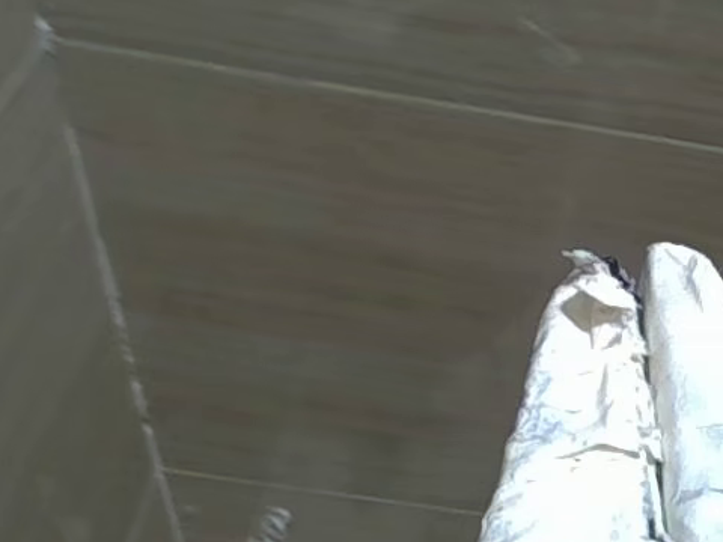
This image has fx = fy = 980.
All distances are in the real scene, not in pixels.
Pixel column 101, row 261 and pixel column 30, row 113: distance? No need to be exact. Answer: Somewhere around 0.10 metres.
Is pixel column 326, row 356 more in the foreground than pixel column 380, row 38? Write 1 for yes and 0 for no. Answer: 0
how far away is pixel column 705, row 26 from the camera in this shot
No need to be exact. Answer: It's roughly 0.36 metres from the lens.
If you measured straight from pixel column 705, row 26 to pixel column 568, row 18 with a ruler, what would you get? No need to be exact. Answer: About 0.05 metres.
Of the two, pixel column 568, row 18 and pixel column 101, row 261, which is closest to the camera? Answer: Pixel column 568, row 18 is closer to the camera.
